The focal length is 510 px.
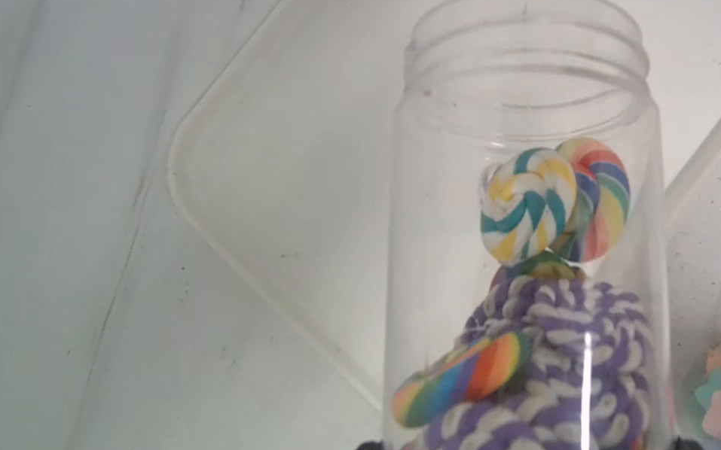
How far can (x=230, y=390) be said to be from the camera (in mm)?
296

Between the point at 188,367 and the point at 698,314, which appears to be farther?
the point at 188,367

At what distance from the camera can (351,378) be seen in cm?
26.7

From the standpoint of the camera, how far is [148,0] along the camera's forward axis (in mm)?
313

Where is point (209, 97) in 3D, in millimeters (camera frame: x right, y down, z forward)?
(-72, -63, 295)

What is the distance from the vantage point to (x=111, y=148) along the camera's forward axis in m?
0.32

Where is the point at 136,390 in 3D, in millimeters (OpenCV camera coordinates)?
(-104, 76, 312)

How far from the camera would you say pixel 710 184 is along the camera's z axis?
0.21m

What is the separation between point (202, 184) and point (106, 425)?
123 mm

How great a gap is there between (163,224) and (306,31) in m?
0.12

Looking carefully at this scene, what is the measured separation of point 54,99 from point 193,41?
0.08 meters

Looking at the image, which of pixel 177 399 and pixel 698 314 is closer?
pixel 698 314

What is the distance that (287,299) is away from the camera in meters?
0.28

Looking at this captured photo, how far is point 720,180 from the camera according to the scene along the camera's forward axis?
210 millimetres

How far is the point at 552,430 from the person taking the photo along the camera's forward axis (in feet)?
0.22

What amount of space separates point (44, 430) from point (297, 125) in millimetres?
192

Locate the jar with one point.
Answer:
(527, 68)

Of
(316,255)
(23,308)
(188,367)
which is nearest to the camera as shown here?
(316,255)
